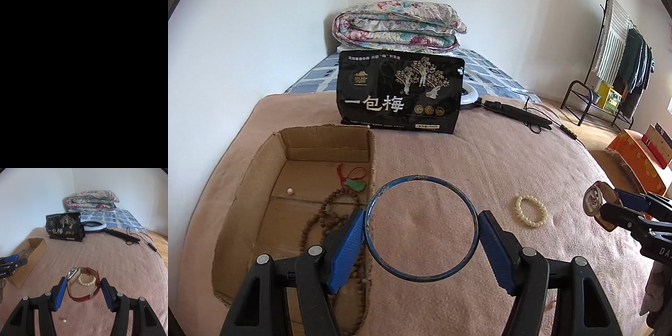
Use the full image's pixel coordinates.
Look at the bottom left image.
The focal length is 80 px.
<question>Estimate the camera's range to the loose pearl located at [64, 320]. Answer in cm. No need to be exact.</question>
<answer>about 14 cm</answer>
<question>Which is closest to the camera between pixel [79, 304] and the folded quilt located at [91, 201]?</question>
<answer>pixel [79, 304]</answer>
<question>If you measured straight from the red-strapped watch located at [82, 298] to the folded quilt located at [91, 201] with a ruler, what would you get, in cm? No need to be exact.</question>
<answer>about 114 cm</answer>
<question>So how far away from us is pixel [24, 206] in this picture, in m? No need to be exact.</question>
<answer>about 0.46 m</answer>
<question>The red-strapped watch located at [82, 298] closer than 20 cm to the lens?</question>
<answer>yes</answer>
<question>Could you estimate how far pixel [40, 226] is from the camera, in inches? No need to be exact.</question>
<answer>about 28 in</answer>
